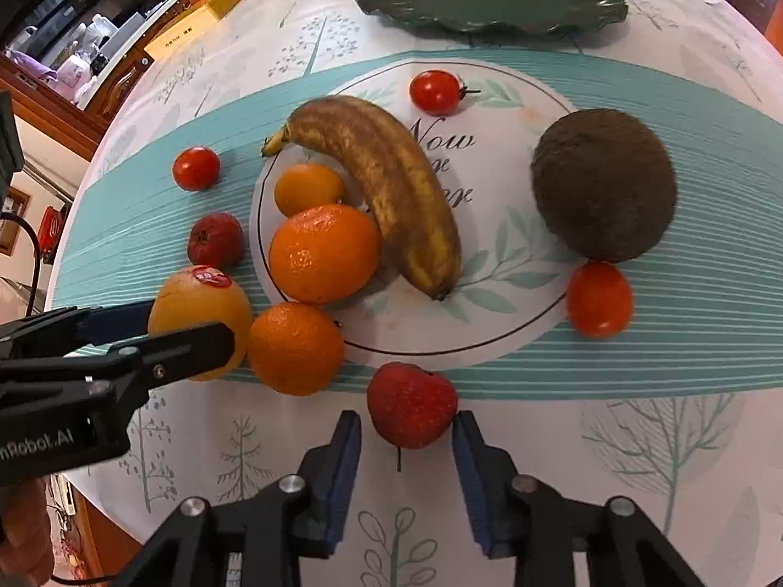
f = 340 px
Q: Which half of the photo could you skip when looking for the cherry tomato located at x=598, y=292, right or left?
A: left
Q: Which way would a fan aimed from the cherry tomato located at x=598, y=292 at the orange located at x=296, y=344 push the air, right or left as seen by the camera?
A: left
